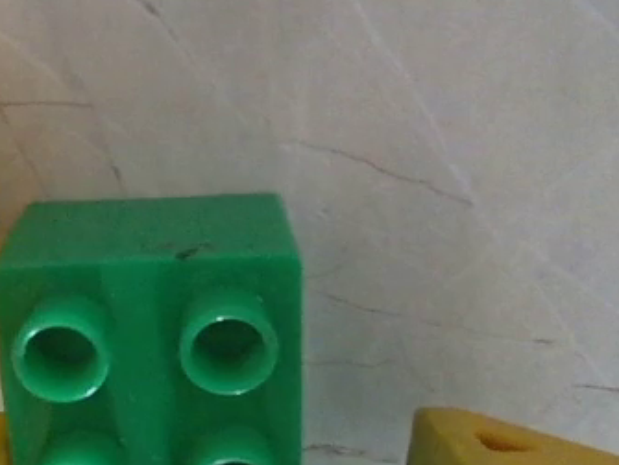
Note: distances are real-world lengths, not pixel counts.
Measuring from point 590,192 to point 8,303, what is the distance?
71 mm

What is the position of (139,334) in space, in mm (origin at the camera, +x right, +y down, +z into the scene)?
(-17, 10, 72)

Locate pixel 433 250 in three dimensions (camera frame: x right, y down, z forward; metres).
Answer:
(0.015, 0.002, 0.096)

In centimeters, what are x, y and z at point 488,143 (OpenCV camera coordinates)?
(2.2, -1.1, 9.2)

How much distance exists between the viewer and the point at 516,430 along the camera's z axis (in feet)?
0.287

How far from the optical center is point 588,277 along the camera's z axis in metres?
0.101

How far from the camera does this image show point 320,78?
8.6 cm

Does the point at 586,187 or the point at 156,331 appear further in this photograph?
the point at 586,187

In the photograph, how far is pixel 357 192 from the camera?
0.300ft

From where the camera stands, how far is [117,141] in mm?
84

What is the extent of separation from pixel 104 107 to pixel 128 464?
40mm

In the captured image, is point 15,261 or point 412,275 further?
point 412,275

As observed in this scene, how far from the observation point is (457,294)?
0.099 metres

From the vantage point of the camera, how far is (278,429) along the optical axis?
7.8 cm

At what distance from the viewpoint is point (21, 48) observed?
0.259 feet

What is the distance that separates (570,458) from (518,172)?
0.033 m

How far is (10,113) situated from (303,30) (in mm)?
36

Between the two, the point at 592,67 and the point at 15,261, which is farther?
the point at 592,67

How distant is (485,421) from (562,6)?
4.9cm

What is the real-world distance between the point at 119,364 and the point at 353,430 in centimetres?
4.2

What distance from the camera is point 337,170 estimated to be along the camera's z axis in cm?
9.0
